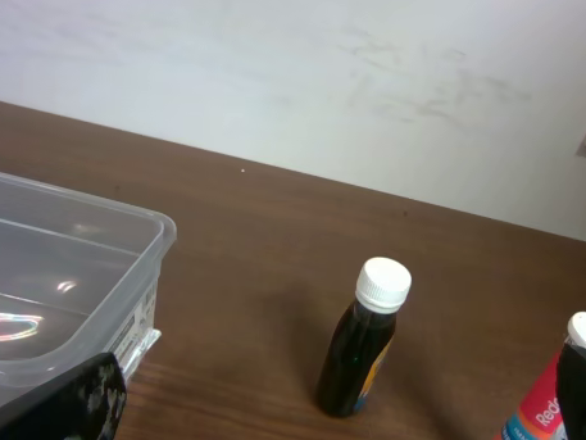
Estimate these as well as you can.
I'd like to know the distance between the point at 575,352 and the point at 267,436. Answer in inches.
approximately 8.7 inches

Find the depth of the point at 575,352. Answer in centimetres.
approximately 8.0 centimetres

